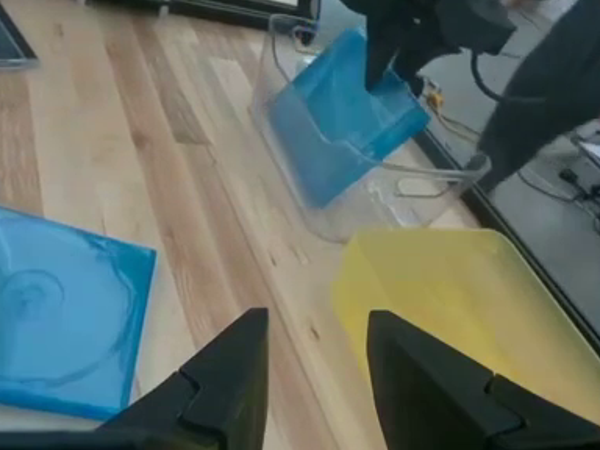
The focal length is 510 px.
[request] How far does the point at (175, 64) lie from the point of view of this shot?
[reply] 617 mm.
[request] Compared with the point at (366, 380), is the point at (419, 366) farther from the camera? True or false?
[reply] False.
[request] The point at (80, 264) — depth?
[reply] 350 mm.
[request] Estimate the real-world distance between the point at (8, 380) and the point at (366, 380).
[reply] 250 mm.
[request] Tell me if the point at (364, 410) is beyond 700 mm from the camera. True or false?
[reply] False.
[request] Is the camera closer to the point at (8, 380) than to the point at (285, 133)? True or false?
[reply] True.
